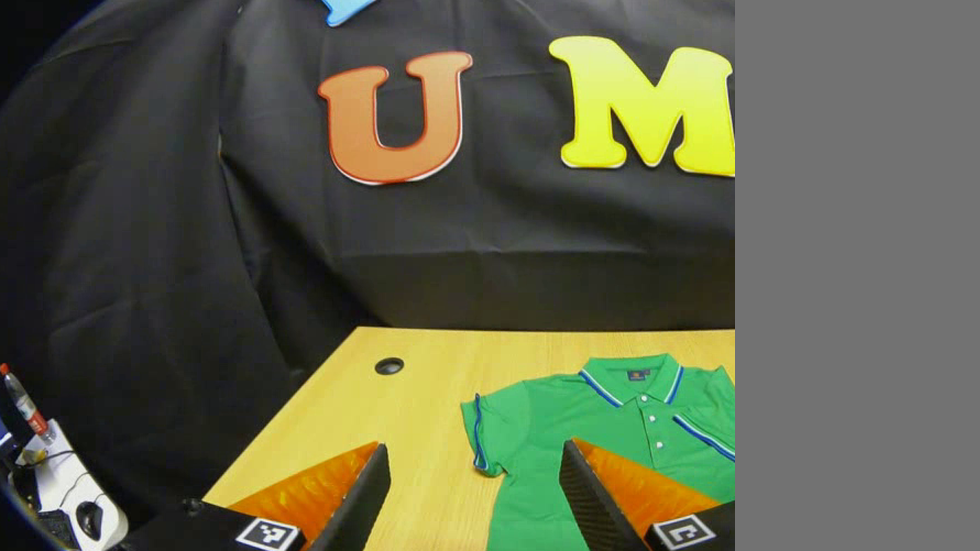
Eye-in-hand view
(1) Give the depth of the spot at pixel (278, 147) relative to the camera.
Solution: That's 25.8 inches.
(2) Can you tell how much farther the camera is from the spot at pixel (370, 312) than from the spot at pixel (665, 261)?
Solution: Just about 12.2 inches.
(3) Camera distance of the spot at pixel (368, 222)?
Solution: Looks like 25.2 inches.
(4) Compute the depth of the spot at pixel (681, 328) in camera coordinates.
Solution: It's roughly 16.7 inches from the lens.
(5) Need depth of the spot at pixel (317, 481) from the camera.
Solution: 4.3 inches.
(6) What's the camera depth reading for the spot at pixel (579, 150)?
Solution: 17.1 inches.
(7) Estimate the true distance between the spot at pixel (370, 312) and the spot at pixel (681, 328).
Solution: Somewhere around 24.0 inches.
